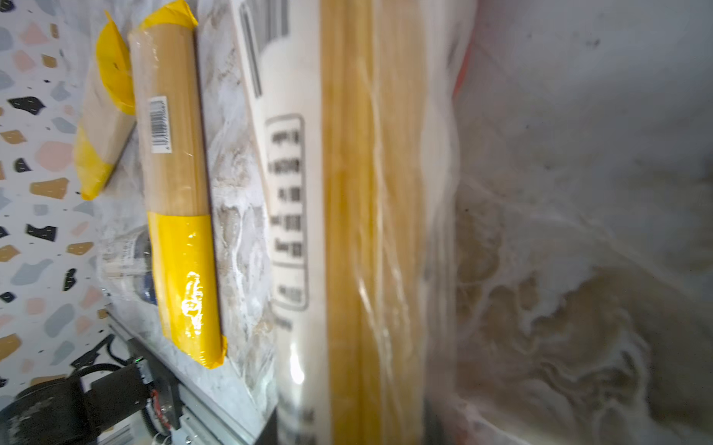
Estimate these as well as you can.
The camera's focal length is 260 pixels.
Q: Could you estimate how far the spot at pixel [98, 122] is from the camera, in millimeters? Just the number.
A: 300
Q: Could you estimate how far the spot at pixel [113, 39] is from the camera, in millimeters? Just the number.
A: 258
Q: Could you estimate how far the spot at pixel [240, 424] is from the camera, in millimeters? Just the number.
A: 241
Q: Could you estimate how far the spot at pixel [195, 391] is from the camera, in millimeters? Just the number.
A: 302
